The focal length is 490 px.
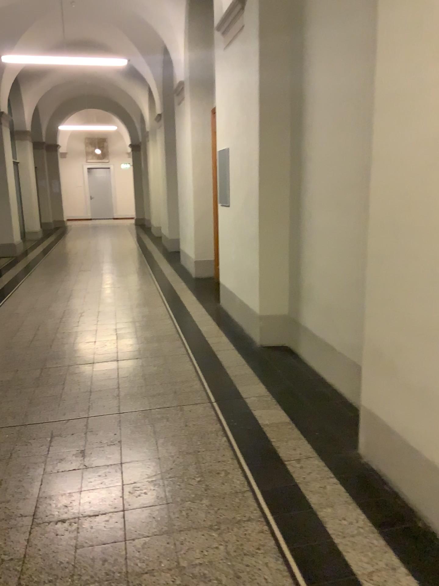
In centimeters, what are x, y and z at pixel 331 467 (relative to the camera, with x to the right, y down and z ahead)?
(58, 93, 251)

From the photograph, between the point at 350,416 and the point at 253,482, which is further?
the point at 350,416

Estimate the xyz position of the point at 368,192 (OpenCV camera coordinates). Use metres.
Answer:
(0.73, -0.46, 2.37)

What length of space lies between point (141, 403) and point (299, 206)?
208 cm

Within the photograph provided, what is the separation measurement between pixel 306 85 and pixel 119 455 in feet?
9.72

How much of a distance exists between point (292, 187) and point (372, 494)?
2652 mm

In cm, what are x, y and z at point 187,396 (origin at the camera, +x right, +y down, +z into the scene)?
(-22, 76, 339)

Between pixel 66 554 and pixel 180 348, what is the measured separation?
2.46 metres

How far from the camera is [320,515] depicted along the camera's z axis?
215cm

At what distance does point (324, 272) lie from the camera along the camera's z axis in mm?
3592

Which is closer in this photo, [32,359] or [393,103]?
[393,103]

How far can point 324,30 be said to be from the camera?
10.9 ft

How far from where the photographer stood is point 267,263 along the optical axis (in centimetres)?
426

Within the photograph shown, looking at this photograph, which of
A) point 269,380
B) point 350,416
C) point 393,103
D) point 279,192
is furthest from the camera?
point 279,192

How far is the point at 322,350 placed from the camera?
12.1ft

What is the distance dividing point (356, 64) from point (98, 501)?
279 centimetres

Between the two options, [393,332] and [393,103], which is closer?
[393,103]

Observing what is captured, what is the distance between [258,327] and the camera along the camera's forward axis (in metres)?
4.51

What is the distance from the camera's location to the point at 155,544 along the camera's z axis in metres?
2.00

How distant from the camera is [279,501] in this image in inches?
88.7

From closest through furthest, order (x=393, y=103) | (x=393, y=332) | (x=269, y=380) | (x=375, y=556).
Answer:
(x=375, y=556) < (x=393, y=103) < (x=393, y=332) < (x=269, y=380)

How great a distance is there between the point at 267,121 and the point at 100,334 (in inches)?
99.2

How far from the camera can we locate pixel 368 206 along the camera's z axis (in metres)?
2.35
